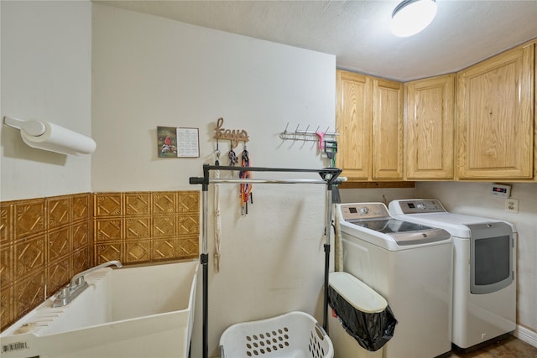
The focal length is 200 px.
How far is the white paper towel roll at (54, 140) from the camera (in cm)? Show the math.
Edges: (22, 131), (96, 147)
Physical span ≈ 27.1 cm
Span in the image = sqrt((96 - 22)^2 + (147 - 131)^2) = 76 px
Depth = focal length * physical span / span in the image = 200 * 27.1 / 76 = 71.3 cm
